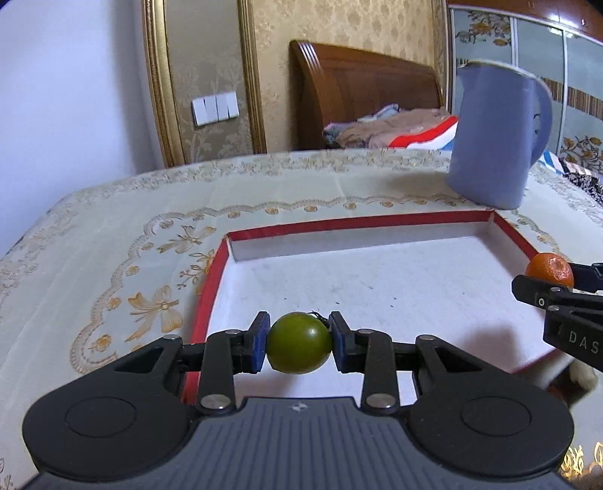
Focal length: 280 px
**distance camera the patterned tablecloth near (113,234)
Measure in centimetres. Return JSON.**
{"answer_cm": 36.8}

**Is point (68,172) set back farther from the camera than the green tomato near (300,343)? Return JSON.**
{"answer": true}

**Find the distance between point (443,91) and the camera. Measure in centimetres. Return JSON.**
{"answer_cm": 229.3}

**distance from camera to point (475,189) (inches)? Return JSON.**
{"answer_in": 15.1}

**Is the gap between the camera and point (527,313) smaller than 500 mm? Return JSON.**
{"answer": true}

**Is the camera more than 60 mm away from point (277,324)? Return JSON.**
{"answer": true}

